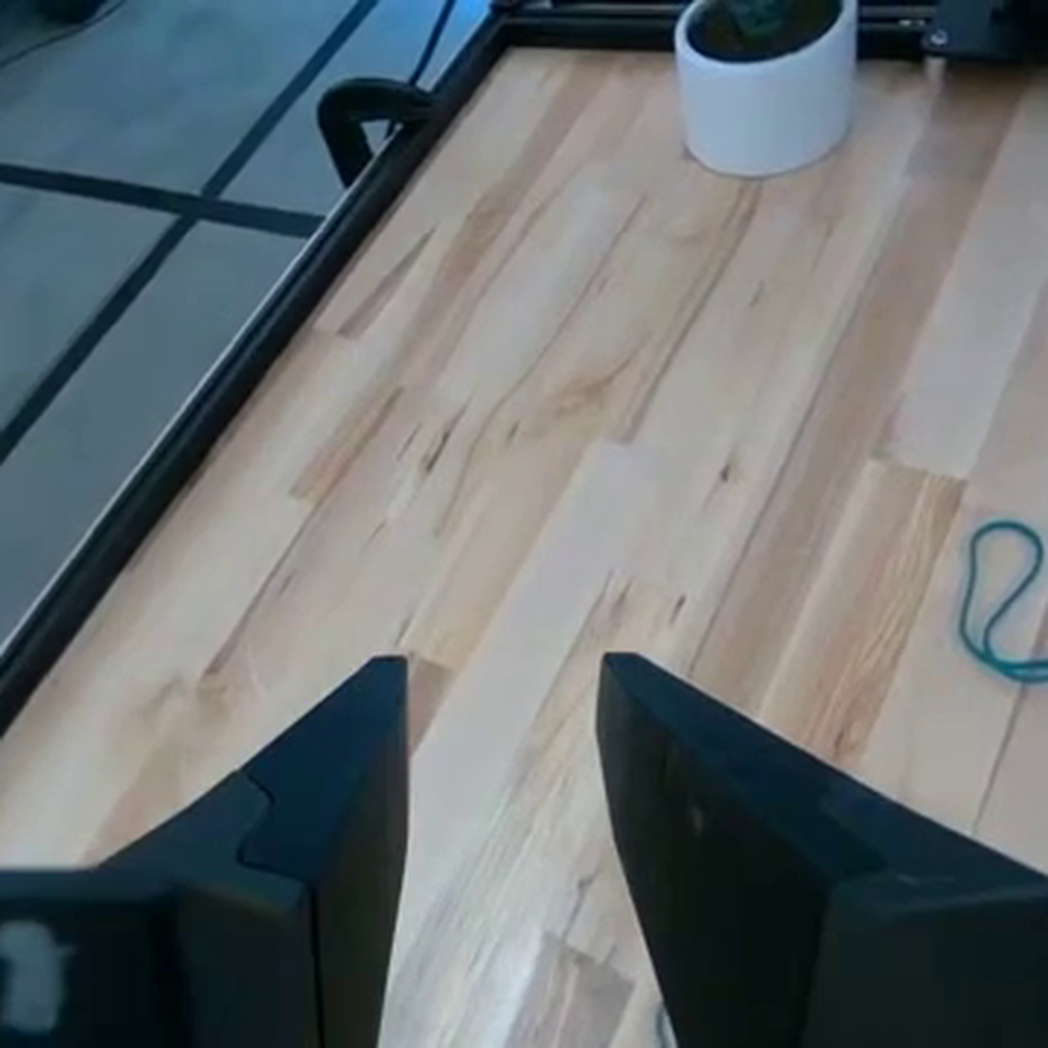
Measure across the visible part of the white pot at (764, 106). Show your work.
Real size ≈ 9.9 cm
Edge pixels: (679, 88), (854, 88)
Apparent size = 854 − 679 = 175 px
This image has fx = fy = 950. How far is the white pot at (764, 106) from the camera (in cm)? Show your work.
Depth = focal length × real size ÷ apparent size = 950 × 9.9 ÷ 175 = 53.7 cm
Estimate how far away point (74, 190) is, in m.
2.622
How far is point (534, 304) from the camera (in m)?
0.574
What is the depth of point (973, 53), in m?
0.542
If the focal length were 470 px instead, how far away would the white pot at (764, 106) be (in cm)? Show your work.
Depth = focal length × real size ÷ apparent size = 470 × 9.9 ÷ 175 = 26.6 cm
